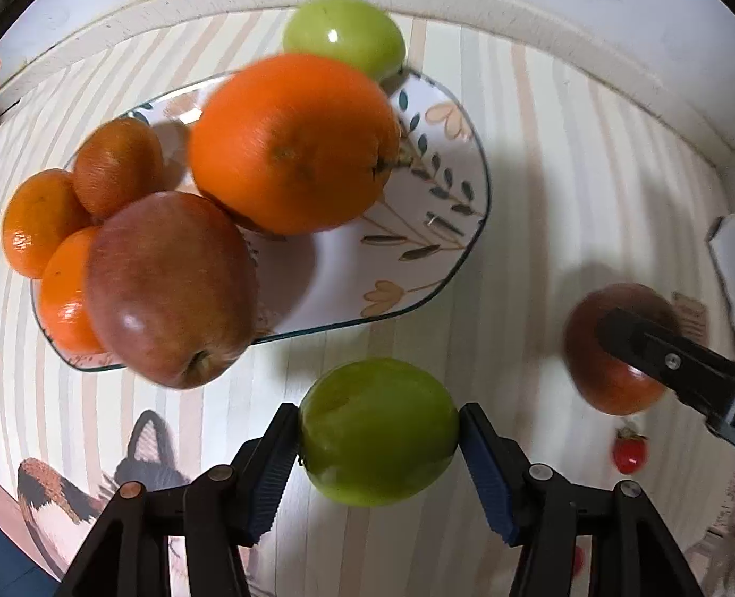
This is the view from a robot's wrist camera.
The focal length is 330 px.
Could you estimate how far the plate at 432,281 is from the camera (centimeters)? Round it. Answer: 14
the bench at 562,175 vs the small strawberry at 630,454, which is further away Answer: bench
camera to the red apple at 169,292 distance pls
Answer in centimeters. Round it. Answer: 8
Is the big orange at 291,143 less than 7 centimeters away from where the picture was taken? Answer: No
